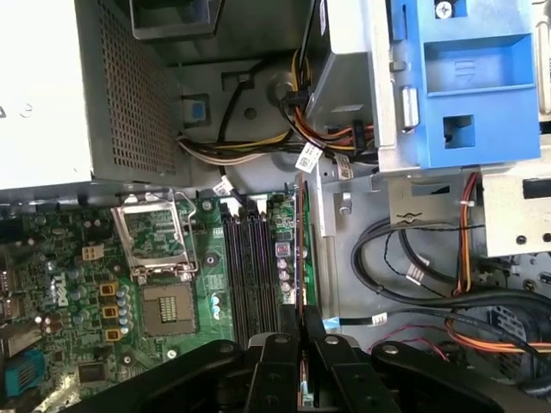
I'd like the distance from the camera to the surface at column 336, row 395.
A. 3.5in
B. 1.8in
A
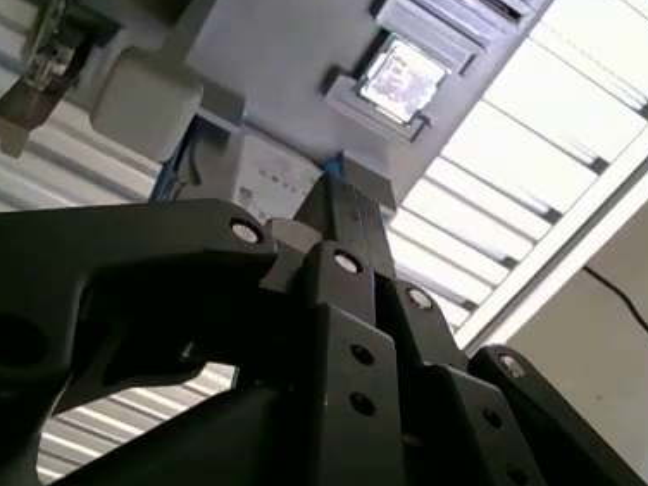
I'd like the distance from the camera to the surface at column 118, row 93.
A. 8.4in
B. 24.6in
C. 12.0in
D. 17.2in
A
